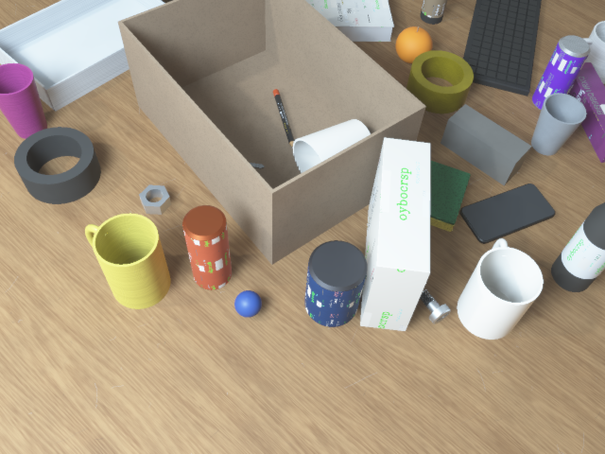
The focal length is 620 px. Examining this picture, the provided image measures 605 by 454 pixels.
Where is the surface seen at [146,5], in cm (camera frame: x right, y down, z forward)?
(-29.0, -41.5, 117.3)

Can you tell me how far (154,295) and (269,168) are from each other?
279mm

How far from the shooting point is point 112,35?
3.734 feet

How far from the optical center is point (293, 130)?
1.030 metres

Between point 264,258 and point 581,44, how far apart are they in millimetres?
626

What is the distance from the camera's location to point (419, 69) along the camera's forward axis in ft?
3.484

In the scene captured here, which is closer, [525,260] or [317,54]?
[525,260]

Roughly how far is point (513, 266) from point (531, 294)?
0.150 feet

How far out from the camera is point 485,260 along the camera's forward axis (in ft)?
2.640

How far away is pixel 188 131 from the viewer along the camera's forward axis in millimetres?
894

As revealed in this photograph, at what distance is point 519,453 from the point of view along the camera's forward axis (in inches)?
29.53

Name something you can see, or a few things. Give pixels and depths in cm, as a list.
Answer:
- sponge (446, 194): 94.0 cm
- mug (506, 284): 85.3 cm
- block (485, 144): 96.0 cm

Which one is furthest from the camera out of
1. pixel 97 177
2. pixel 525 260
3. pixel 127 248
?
pixel 97 177

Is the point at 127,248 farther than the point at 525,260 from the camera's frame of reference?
Yes

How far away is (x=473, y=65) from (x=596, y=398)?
2.048ft

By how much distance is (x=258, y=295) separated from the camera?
0.829m

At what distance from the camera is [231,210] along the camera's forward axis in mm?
917

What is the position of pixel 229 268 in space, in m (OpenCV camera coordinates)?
(-0.099, 0.056, 0.842)
